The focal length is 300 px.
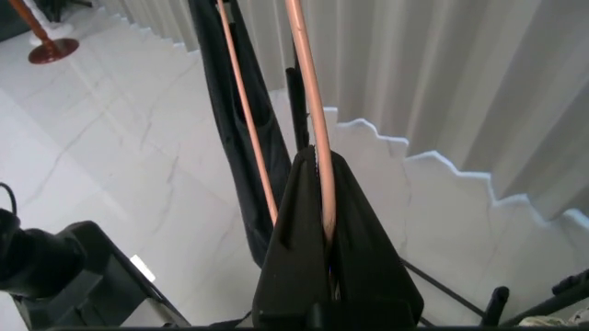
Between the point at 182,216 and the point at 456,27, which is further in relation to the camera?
the point at 182,216

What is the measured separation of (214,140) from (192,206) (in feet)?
1.411

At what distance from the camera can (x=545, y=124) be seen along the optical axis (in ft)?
3.237

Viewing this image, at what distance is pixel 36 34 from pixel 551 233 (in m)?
3.787

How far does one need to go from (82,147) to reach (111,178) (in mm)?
379

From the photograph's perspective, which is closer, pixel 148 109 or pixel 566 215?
pixel 566 215

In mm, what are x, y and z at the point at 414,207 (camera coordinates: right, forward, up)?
(537, 1299, -186)

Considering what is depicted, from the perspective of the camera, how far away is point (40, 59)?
2.490 meters

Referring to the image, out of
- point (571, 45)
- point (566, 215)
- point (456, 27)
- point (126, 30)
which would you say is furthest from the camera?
point (126, 30)

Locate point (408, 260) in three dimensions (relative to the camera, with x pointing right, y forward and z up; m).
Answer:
(0.451, 1.149, -0.373)

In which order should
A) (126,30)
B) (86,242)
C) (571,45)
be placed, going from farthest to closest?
1. (126,30)
2. (571,45)
3. (86,242)

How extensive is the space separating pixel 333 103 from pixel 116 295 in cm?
147.4

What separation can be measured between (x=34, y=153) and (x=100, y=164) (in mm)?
497

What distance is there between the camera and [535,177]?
113.8 cm

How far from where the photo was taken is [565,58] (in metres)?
0.868

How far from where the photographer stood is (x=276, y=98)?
6.107 ft

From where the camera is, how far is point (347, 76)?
1.475m

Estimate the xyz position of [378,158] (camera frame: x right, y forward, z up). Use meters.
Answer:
(0.433, 1.488, 0.033)

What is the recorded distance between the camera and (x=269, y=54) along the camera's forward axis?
1.734 metres

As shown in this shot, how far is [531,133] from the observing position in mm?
1048

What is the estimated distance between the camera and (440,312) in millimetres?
1025

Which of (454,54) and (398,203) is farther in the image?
(398,203)

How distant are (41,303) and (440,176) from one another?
1.425m
